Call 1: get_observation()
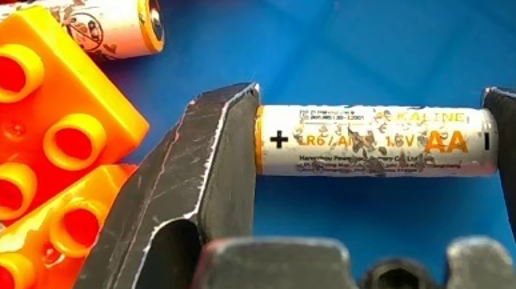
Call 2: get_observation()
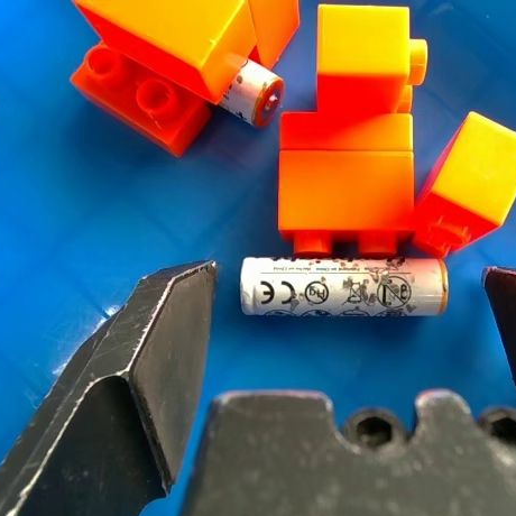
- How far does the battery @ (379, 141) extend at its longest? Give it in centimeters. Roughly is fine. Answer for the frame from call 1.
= 5
